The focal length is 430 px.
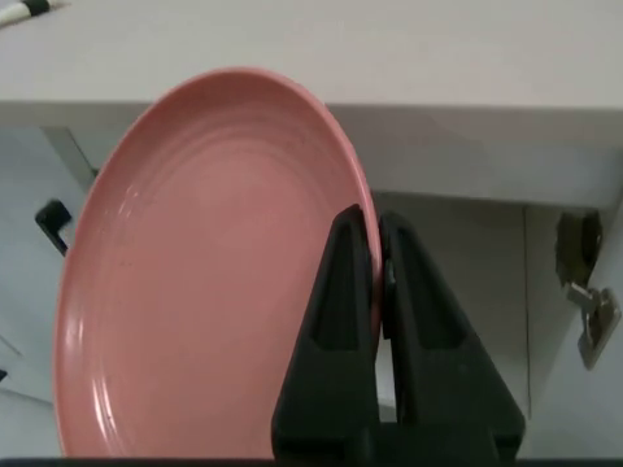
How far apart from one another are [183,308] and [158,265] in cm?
2.2

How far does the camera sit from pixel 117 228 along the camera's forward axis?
0.187m

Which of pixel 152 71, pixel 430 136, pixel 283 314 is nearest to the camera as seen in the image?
pixel 283 314

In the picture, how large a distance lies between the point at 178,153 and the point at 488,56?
153mm

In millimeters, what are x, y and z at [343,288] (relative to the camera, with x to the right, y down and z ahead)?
(7, 12, 92)

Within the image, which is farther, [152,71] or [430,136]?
[152,71]

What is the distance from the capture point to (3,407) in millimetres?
1024

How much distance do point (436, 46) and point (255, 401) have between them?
195mm

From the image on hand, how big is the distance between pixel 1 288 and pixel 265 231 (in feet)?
1.876

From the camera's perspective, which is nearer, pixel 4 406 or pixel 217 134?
pixel 217 134

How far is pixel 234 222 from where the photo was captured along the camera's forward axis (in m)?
0.160

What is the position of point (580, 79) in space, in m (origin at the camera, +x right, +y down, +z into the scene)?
(0.112, -0.064, 0.167)

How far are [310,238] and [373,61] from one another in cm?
12.5

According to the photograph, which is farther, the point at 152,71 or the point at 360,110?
the point at 152,71

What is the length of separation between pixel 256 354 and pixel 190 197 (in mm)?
68

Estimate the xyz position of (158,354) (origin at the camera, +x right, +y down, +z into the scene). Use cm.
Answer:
(-6.0, 4.8, 17.0)

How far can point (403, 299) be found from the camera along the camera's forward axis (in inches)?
3.42

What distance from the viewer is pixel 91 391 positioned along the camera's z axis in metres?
0.179

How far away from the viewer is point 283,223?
14.7cm

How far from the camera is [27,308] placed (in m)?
0.590

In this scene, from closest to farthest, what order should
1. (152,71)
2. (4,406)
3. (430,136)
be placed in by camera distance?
(430,136) < (152,71) < (4,406)

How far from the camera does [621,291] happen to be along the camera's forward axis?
0.217 metres

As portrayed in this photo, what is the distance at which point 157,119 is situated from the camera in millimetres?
165
